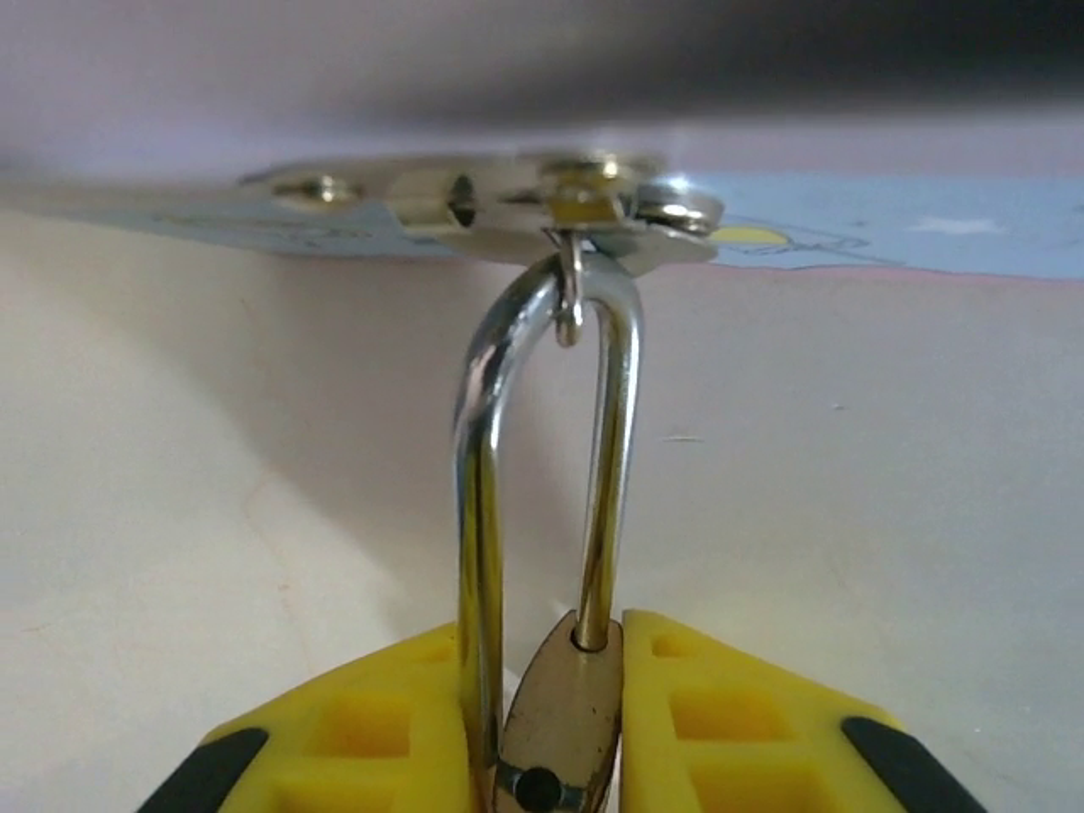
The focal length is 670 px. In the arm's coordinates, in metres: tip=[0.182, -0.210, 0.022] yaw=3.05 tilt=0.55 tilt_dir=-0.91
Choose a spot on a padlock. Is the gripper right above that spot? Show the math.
Padlock: pixel (558, 720)
Going straight down, the gripper lands at: (554, 653)
Error right in the image ≈ 0.007 m
Error up in the image ≈ 0.000 m
Image right, in the arm's axes = (cos(yaw), sin(yaw)) = (cos(3.05), sin(3.05)) = (-0.996, 0.091)
Image up, in the arm's axes = (-sin(yaw), cos(yaw)) = (-0.091, -0.996)
Move = error right * image right + error up * image up = 0.007 * (-0.996, 0.091) + 0.000 * (-0.091, -0.996) = (-0.007, 0.001) m
New position = tip + move = (0.182, -0.210) + (-0.007, 0.001) = (0.175, -0.209) m
Length of the move = sqrt((-0.007)^2 + 0.001^2) = 0.007 m
Lined up (within 0.02 m)? 0.007 < 0.02, so yes
